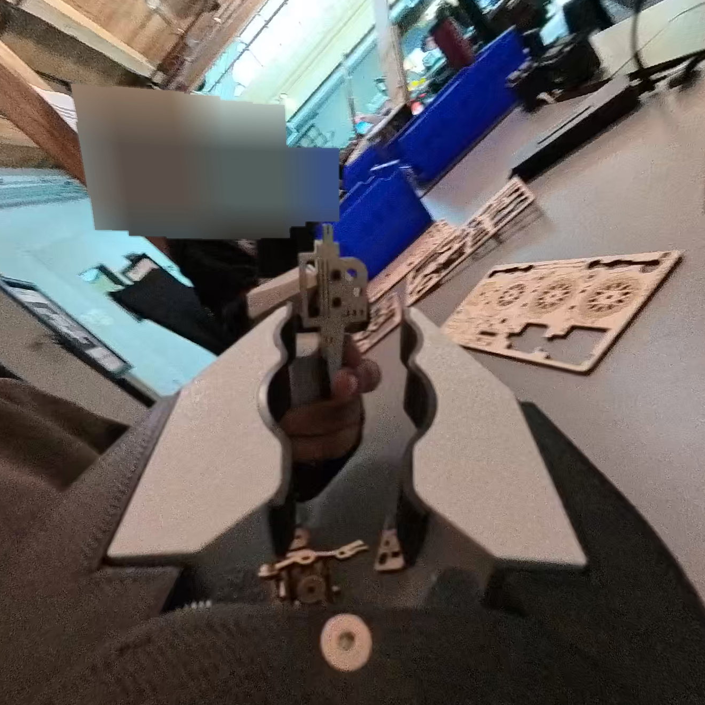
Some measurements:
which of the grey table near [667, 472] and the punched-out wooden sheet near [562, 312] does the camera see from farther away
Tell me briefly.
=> The punched-out wooden sheet is the farther one.
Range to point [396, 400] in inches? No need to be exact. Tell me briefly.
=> Maybe 14 inches.
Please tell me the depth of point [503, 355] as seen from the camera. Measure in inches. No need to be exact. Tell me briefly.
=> Somewhere near 12 inches.
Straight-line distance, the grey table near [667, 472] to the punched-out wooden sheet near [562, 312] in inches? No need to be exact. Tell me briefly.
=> That's roughly 5 inches.
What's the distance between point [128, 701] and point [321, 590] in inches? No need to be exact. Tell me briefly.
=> The distance is about 7 inches.
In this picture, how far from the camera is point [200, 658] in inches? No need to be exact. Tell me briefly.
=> Its depth is about 2 inches.
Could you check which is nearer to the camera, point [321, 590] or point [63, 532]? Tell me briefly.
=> It looks like point [63, 532] is nearer.
